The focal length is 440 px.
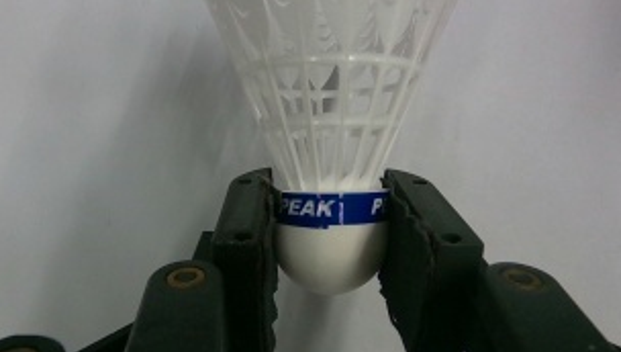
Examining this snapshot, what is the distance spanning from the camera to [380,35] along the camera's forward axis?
0.224ft

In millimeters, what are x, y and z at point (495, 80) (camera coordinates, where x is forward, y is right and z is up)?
(149, 60, 31)

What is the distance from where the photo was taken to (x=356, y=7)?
0.066m

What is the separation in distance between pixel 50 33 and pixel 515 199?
0.519 ft

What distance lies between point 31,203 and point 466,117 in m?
0.139

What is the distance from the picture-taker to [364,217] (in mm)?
77

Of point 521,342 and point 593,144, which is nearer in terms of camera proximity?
point 521,342

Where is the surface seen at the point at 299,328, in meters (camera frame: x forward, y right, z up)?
(0.129, -0.003, -0.045)

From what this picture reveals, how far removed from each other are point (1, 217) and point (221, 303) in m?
0.104

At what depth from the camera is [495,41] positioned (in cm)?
15.2

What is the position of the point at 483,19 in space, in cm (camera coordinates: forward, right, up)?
(15.3, 5.7, 5.2)

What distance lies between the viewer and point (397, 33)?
69mm

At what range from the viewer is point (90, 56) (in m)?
0.141

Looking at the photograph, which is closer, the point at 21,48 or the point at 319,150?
the point at 319,150

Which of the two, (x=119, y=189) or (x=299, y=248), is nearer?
(x=299, y=248)

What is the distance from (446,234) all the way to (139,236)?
94 millimetres

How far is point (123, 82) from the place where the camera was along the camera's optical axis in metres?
0.140

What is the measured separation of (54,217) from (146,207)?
0.028 meters

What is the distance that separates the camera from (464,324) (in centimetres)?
7.3

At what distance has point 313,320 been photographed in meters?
0.130
